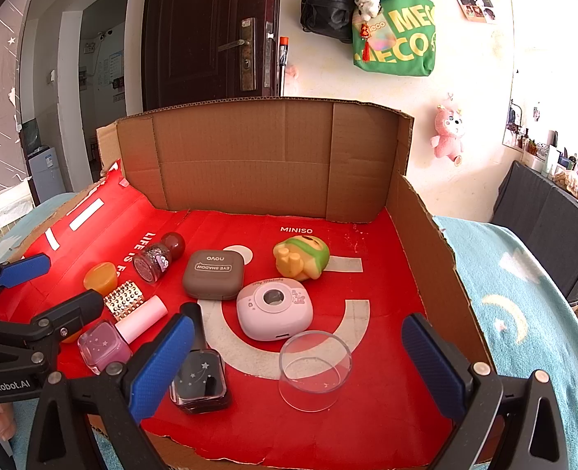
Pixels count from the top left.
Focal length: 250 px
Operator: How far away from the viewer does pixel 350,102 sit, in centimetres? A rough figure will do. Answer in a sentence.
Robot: Along the camera's viewing axis, pixel 350,102 is 21cm out.
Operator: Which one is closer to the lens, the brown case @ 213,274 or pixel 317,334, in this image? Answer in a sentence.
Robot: Comparing the brown case @ 213,274 and pixel 317,334, the smaller distance from the camera belongs to pixel 317,334.
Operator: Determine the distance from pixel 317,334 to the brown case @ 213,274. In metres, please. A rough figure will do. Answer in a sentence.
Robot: distance from pixel 317,334 to the brown case @ 213,274 is roughly 0.10m
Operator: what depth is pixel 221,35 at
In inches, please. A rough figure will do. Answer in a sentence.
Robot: The depth of pixel 221,35 is 26in.
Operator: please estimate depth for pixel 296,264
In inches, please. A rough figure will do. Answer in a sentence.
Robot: Relative to the camera, pixel 296,264 sits at a depth of 7in.
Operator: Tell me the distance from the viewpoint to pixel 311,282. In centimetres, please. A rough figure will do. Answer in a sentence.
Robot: Measured from the camera, pixel 311,282 is 21cm away.
